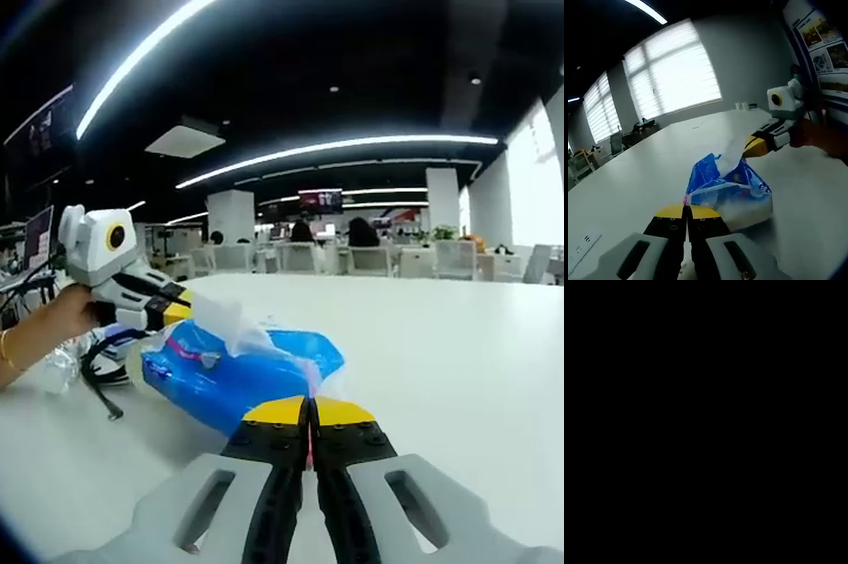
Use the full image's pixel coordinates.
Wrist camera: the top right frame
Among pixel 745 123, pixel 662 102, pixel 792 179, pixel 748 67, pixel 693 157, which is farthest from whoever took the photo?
pixel 662 102

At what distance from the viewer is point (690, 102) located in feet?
6.711

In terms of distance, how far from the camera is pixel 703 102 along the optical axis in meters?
2.000

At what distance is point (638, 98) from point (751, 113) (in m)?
2.217

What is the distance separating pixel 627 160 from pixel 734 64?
193.5 centimetres

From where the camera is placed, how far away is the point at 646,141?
951mm

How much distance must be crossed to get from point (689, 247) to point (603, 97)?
11.972 ft

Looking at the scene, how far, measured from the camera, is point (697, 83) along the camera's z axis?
192.1 centimetres

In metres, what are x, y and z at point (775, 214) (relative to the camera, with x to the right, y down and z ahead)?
(0.109, 0.110, 0.145)

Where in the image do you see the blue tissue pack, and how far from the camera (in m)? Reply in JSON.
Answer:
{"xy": [730, 193], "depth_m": 0.116}

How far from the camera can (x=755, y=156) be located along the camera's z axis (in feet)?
0.720

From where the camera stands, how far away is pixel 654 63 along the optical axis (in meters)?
1.871

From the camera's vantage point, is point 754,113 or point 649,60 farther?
point 649,60

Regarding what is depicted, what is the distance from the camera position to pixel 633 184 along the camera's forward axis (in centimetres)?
32.1

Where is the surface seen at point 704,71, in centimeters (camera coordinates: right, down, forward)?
(-1.7, -112.5, 183.5)

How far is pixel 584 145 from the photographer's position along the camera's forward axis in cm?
286.0

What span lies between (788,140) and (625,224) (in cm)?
36.3
